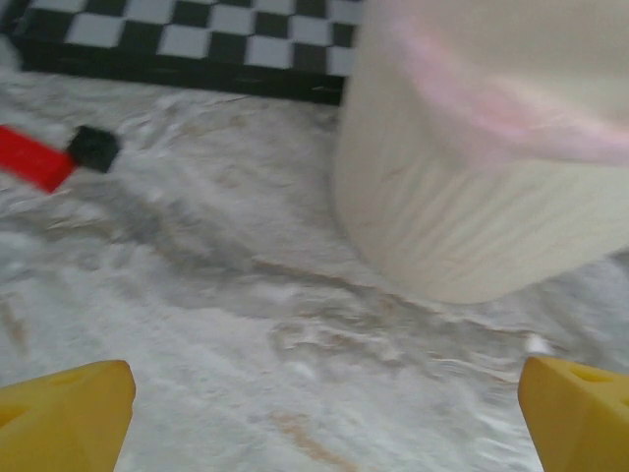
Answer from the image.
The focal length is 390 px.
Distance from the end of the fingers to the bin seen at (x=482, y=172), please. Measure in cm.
12.5 cm.

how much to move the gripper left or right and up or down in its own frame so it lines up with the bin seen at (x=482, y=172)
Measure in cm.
7.1 cm right, then 2.3 cm up.

